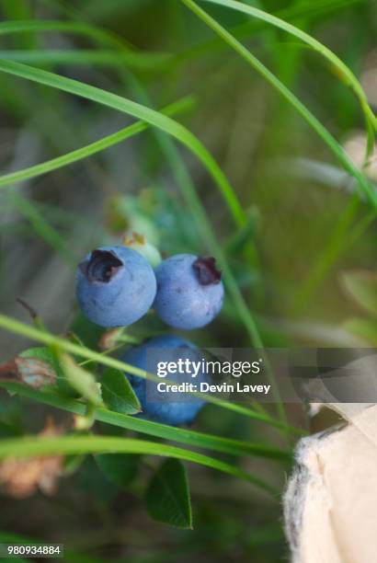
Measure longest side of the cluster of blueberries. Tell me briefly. Around 0.020 metres long.
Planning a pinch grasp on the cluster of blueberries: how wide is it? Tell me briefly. 0.014 metres, roughly.
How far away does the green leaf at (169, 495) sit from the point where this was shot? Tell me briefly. Somewhere near 0.105 metres.
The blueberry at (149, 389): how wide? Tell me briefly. That'd be about 0.010 metres.
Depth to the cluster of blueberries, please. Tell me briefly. It's roughly 0.100 metres from the lens.
